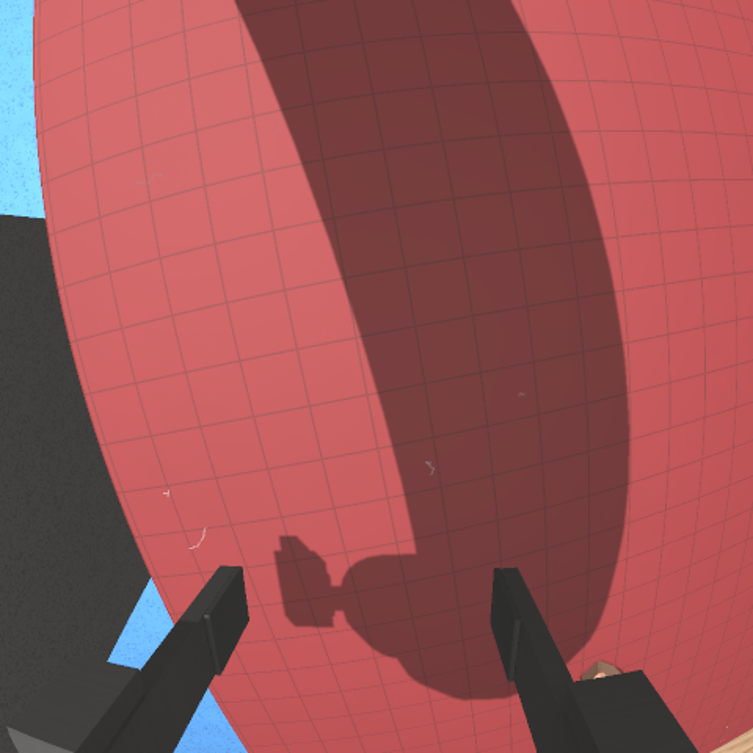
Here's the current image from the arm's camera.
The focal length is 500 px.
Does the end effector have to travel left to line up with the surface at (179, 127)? Yes
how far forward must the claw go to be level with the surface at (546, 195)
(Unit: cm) 3.9 cm
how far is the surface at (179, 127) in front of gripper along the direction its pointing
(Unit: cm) 2.1 cm
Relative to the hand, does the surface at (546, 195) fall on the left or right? Right
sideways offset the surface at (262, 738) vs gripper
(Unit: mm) 63 mm to the left
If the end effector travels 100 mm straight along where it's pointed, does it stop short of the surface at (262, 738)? No
